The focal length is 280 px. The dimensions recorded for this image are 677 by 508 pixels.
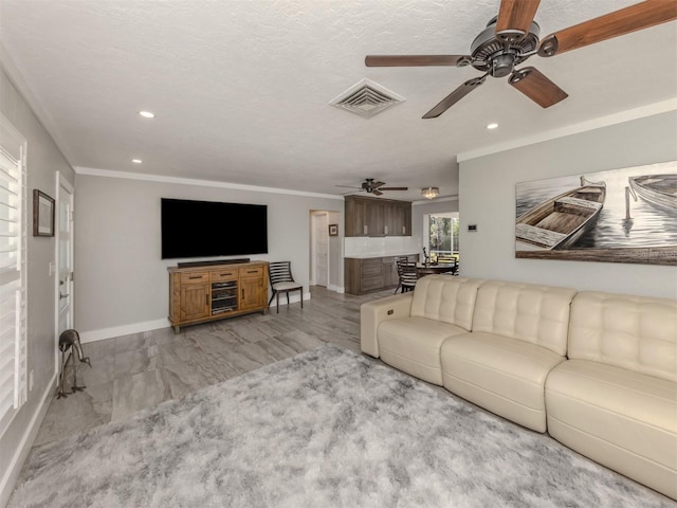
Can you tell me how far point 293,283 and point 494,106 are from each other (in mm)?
4487

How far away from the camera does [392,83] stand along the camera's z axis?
1.90 metres

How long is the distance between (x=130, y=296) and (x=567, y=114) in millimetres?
5808

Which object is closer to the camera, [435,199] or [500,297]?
[500,297]

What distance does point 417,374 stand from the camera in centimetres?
273

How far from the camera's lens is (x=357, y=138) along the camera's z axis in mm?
2951

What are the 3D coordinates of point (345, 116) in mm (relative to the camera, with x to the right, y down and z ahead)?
(60, -1191, 2432)

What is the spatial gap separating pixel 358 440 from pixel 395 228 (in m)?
6.38

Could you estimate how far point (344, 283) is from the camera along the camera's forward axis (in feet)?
23.6

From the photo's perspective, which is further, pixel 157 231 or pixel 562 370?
pixel 157 231

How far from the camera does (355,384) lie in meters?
2.65

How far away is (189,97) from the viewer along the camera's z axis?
6.81 ft

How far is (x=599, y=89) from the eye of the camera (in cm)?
206

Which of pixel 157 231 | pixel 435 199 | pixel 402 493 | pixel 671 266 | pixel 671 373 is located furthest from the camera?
pixel 435 199

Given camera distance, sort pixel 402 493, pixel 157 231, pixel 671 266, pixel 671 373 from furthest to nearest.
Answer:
pixel 157 231, pixel 671 266, pixel 671 373, pixel 402 493

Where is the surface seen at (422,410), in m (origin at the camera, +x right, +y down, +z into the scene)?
(0.68, 1.26, 2.25)

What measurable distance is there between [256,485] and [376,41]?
2.55 metres

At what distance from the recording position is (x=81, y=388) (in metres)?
2.64

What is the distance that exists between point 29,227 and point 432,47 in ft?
9.40

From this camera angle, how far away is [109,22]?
1351 millimetres

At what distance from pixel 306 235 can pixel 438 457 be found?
5.00 m

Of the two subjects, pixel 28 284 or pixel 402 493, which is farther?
pixel 28 284

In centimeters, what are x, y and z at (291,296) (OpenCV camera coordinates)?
(-103, 94, 613)
